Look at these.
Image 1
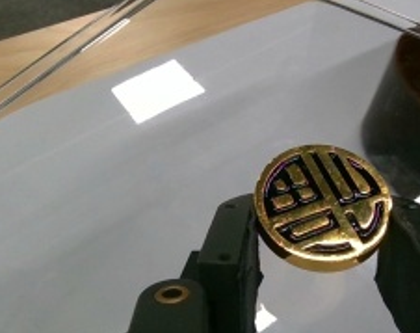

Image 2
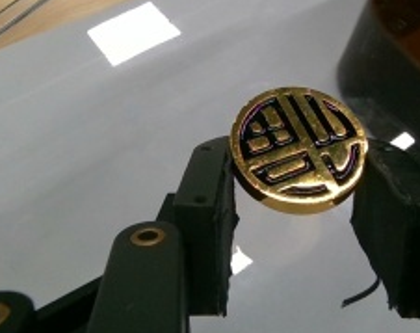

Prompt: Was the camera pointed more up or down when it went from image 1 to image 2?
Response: down

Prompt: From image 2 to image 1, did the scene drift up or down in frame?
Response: down

